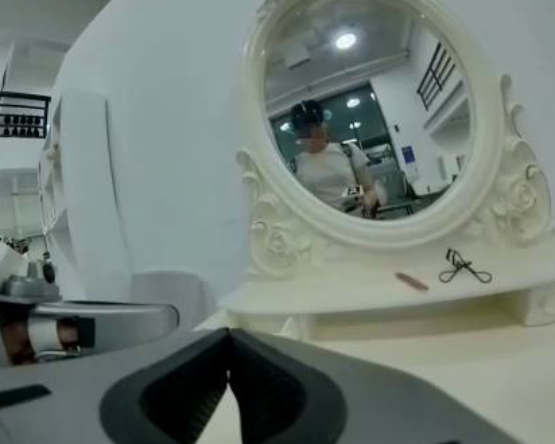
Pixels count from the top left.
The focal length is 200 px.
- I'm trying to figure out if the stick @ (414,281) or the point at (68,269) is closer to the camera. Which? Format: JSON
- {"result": "stick @ (414,281)"}
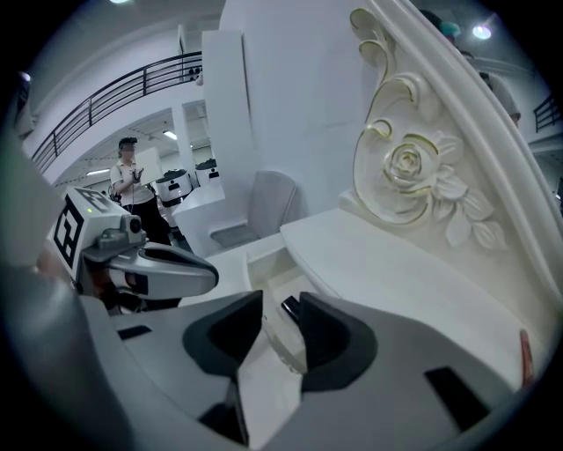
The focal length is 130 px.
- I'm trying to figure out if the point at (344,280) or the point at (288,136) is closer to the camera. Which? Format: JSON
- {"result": "point at (344,280)"}
